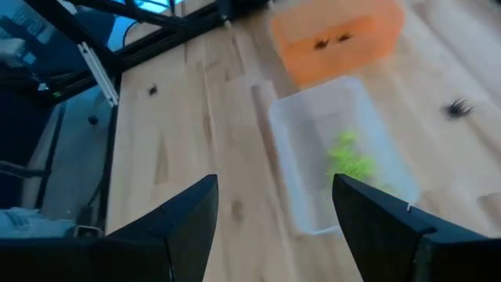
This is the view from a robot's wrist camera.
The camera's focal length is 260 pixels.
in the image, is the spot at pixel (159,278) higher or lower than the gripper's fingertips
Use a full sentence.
In the image, the spot at pixel (159,278) appears lower than the gripper's fingertips.
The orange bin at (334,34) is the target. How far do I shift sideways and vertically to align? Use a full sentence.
Relative to where the gripper currently aims, the orange bin at (334,34) lies 13.5 cm right and 7.5 cm up.
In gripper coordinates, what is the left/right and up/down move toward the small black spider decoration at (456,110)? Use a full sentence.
To center the small black spider decoration at (456,110) on the tool axis, the gripper moves 25.8 cm right and 2.4 cm down.
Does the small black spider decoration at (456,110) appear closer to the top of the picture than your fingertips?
Yes.
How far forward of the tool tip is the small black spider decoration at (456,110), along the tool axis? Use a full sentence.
The remaining forward travel before the fingers are even with the small black spider decoration at (456,110) is 23.6 cm.
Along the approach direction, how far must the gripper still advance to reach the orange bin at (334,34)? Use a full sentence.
The forward distance from the fingertips along the gripper's axis to the orange bin at (334,34) is 41.3 cm.
